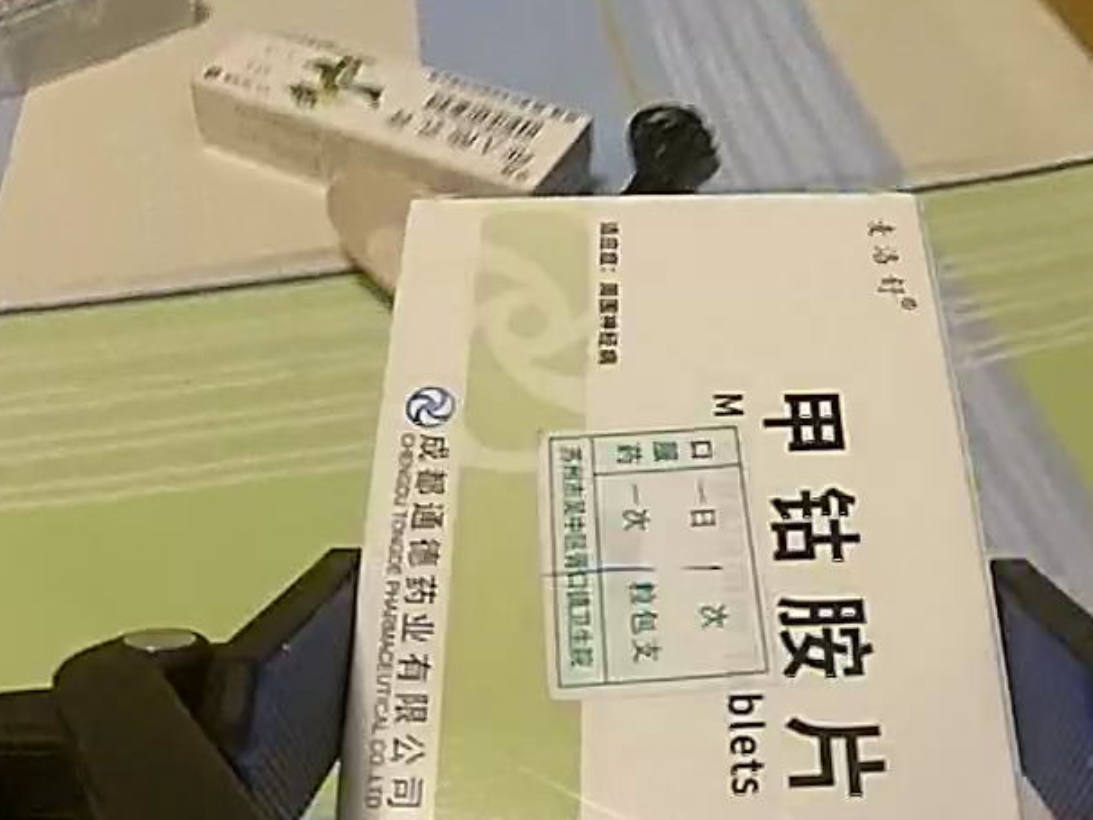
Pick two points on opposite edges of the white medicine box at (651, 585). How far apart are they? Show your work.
Actual size: about 6.8 cm
Opposite edges: (360, 579), (991, 593)
Apparent size = sqrt((991 - 360)^2 + (593 - 579)^2) = 631 px
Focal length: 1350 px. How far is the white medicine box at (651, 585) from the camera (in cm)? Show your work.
Distance from the camera = focal length * actual size / apparent size = 1350 * 6.8 / 631 = 14.5 cm
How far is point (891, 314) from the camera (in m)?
0.165
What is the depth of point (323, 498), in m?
0.330
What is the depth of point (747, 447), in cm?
15.2
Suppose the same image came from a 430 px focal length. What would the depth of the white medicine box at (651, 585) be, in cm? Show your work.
Distance from the camera = focal length * actual size / apparent size = 430 * 6.8 / 631 = 4.6 cm
